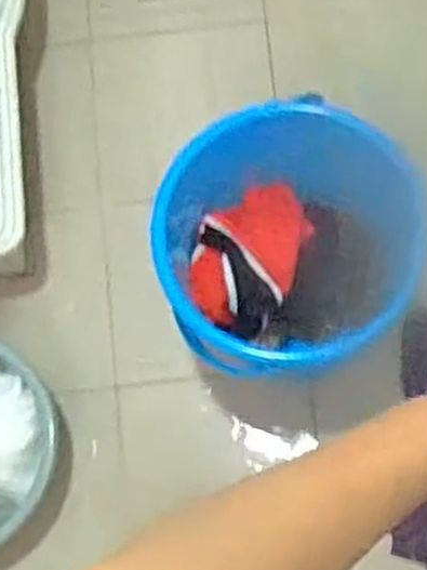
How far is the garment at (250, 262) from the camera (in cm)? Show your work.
Edge pixels: (283, 183), (223, 331)
True size ≈ 21.2 cm
Size in the image = √((283 − 223)² + (331 − 183)²) = 160 px
Focal length ≈ 850 px
Depth = focal length × true size / size in the image = 850 × 21.2 / 160 = 112.6 cm
